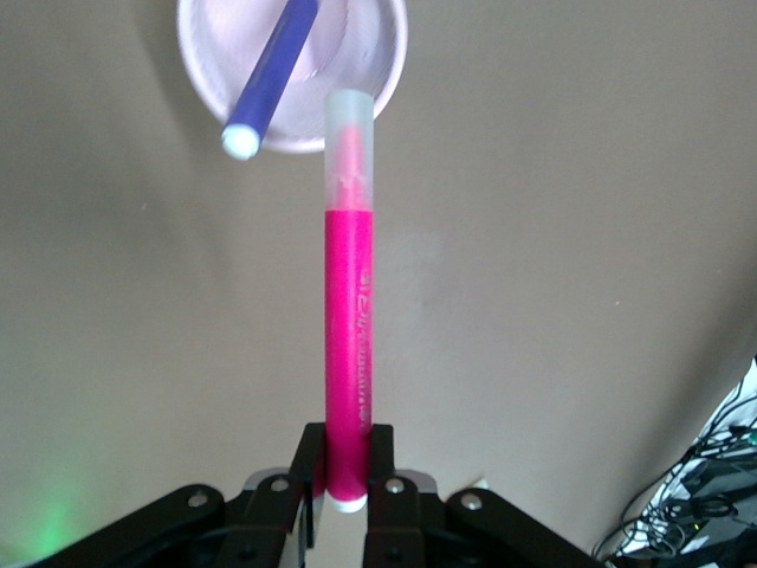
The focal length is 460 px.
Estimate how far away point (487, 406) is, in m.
0.566
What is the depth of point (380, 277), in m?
0.397
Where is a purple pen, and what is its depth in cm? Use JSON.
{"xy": [270, 73], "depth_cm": 19.6}
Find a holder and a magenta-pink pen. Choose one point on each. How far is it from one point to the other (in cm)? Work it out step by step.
Holder: at (379, 71), depth: about 21.3 cm
Magenta-pink pen: at (351, 356), depth: about 13.7 cm
Gap in the image plane: about 12.2 cm
Depth gap = 21.3 - 13.7 = 7.6 cm
Distance = sqrt(gap in the image plane^2 + depth gap^2) = sqrt(12.2^2 + 7.6^2) = 14.4 cm
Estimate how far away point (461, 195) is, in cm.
36.9
